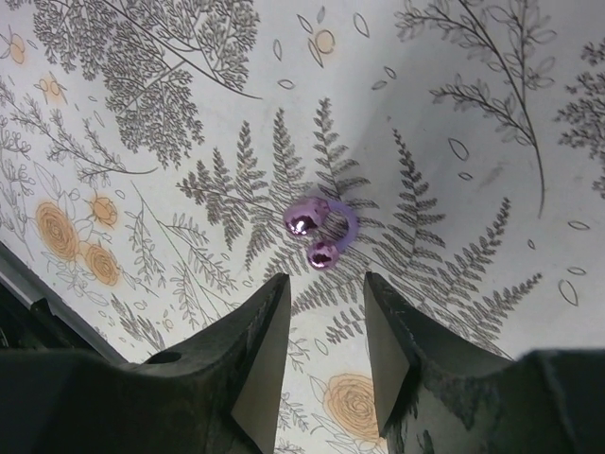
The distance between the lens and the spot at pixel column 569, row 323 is 5.2 in.
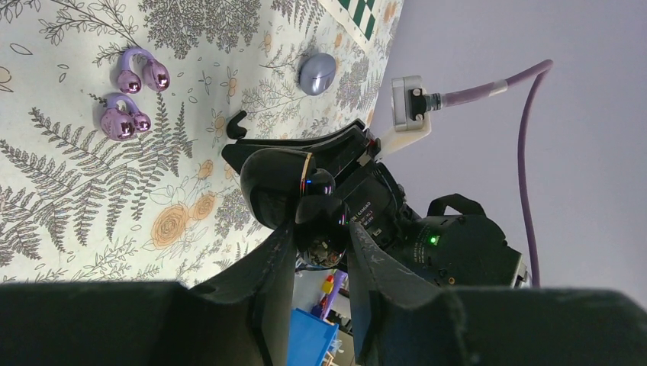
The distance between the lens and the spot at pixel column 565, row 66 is 26.3 in.
